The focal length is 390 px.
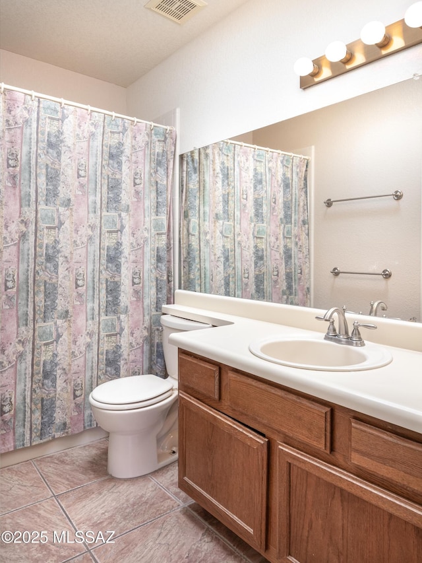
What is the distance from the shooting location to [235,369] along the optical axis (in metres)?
1.39

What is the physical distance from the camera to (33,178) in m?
2.07

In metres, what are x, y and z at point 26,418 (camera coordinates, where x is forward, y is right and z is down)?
(2.12, -1.01, 0.74)

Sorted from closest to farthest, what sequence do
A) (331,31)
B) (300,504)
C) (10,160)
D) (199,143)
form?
(300,504), (331,31), (10,160), (199,143)

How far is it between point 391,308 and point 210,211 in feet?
4.15

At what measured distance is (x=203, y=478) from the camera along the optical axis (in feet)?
5.15

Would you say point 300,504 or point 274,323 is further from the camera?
point 274,323

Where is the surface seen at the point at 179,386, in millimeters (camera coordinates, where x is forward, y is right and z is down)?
(1688, -136, 455)

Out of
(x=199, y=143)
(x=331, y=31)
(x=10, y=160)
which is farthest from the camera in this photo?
(x=199, y=143)

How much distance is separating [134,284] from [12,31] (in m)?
1.71

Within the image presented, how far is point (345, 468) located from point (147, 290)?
5.57ft

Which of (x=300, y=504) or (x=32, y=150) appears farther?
(x=32, y=150)

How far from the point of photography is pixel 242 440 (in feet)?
4.47

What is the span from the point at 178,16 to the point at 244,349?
192cm

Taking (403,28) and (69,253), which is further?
(69,253)

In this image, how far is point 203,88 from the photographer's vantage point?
7.86 feet

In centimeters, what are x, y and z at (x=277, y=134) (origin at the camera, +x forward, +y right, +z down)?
(191, 33, -72)

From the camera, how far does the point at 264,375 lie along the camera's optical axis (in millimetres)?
1232

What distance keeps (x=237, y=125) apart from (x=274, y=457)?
1711mm

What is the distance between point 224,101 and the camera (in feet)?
7.37

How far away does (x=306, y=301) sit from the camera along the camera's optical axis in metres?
1.80

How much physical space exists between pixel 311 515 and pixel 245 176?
1627mm

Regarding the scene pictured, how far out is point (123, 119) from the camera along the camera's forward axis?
2361mm
